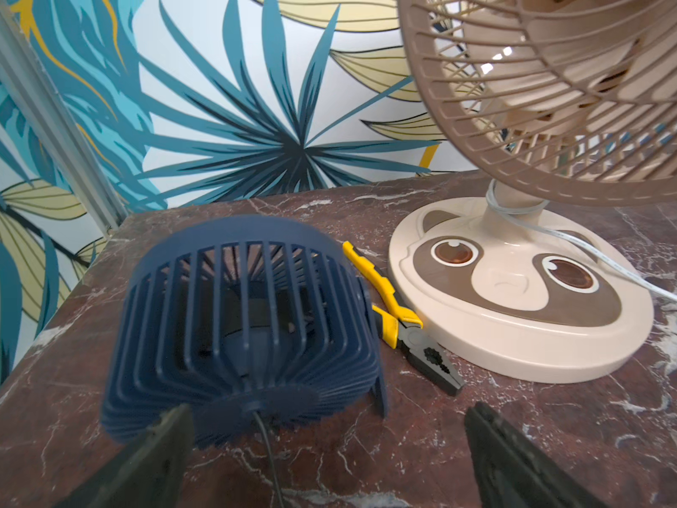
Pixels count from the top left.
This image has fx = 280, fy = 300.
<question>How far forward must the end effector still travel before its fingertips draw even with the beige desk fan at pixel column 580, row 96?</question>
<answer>9.4 cm ahead.</answer>
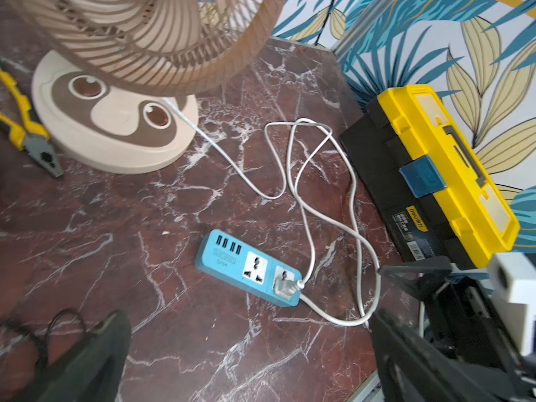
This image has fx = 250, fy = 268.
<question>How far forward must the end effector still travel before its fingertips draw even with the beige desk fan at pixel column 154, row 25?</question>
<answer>19.7 cm ahead.</answer>
